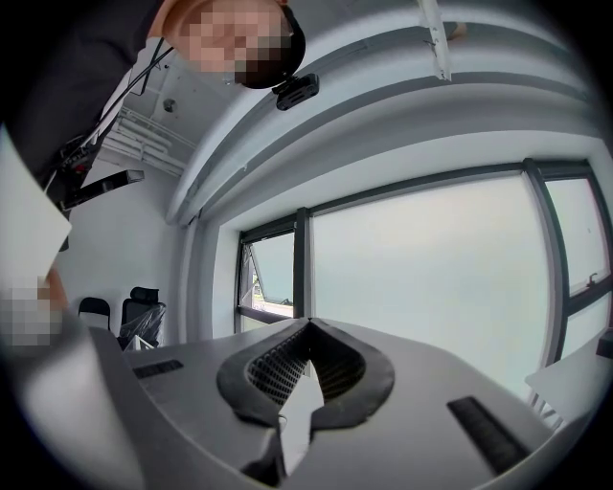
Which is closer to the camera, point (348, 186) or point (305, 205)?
point (348, 186)

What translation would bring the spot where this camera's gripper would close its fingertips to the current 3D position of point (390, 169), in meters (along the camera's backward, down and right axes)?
(-0.532, -0.435, 0.421)

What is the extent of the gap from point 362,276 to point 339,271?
0.498ft

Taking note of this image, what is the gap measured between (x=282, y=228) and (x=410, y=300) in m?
1.03

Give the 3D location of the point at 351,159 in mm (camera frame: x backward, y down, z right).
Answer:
(-619, -406, 203)

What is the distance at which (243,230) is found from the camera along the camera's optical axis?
1.50 meters

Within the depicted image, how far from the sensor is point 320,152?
74.4 centimetres

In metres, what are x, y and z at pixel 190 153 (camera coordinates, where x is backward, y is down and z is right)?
(-1.703, -1.457, -1.914)

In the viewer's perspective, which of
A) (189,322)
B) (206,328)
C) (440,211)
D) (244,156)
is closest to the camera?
(440,211)

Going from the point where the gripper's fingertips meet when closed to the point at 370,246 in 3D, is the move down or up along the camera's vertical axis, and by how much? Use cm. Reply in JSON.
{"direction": "up", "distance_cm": 3.9}

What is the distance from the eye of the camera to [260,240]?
4.504ft

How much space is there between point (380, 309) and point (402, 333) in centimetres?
18.4

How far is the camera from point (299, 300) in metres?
0.93

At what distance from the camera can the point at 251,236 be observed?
143.7cm

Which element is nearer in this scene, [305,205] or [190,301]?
[305,205]

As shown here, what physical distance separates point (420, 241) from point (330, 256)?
55.6 cm

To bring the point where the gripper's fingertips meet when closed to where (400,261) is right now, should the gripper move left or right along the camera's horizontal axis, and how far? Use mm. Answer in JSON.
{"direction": "right", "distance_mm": 513}

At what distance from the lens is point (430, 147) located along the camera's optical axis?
1.490 feet

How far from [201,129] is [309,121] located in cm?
197.6

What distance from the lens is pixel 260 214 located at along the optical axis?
1.16 metres

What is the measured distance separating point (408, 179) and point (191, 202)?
192.9cm

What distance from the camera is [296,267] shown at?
3.275ft

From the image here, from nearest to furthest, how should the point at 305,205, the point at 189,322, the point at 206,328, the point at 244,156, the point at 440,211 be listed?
the point at 440,211, the point at 244,156, the point at 305,205, the point at 206,328, the point at 189,322

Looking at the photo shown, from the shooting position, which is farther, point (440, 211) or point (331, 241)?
point (331, 241)

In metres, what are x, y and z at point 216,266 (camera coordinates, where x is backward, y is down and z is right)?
(-1.277, 0.221, -0.910)

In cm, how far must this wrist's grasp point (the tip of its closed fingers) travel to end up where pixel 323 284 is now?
88.8

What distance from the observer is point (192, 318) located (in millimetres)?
1450
